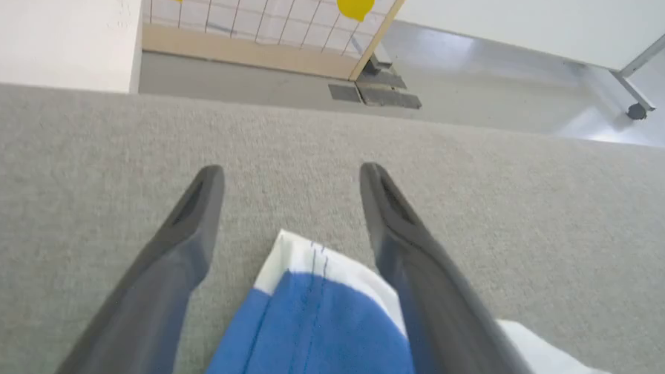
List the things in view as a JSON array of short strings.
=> ["gripper fingers", "blue and white fabric", "grey surface", "white object at upper left", "tan-edged panel with grid lines", "caster wheel", "floor"]
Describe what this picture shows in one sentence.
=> Two dark gripper fingers are positioned over a piece of blue and white fabric on a grey surface, with a pale floor and some furniture in the background.
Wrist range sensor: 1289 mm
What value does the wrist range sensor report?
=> 1289 mm
Am I right that the point at (x=603, y=294) is closer to the camera than the point at (x=84, y=221), or not? Reply YES or NO.
=> NO
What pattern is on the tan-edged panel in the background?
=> It has a grid of thin lines with yellow shapes on it.
Need to know the nearer one: the point at (x=594, y=179) or the point at (x=525, y=243).
=> The point at (x=525, y=243)
From the viewpoint of this shot, is the point at (x=41, y=31) under 0.3m away? Reply YES or NO.
=> NO
Using depth, how far is the point at (x=594, y=179) from the point at (x=41, y=31)?
=> 0.624m
